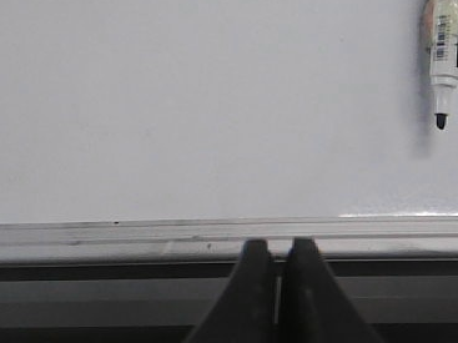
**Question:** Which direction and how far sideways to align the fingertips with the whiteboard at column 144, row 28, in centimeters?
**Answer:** 7.0 cm to the left

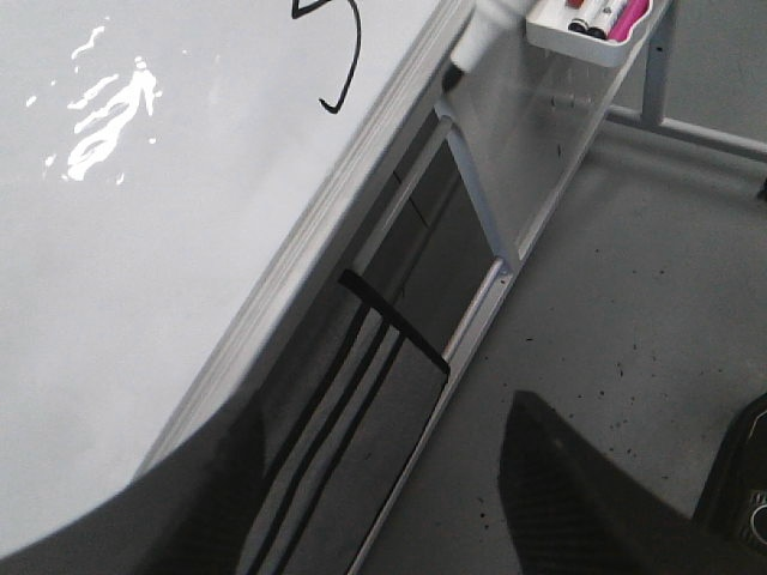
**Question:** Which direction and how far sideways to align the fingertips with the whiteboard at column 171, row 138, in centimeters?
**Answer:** 8.9 cm to the left

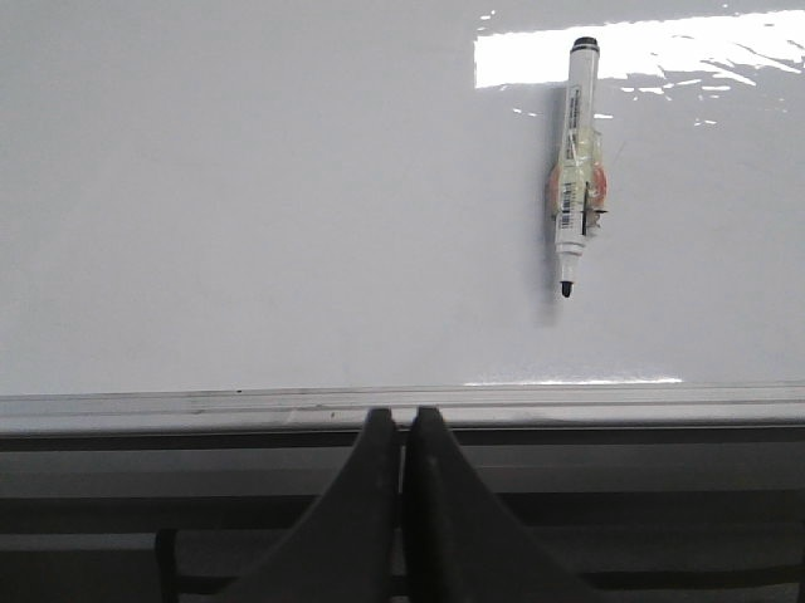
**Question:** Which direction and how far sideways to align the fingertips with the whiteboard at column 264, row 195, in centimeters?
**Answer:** 7.2 cm to the left

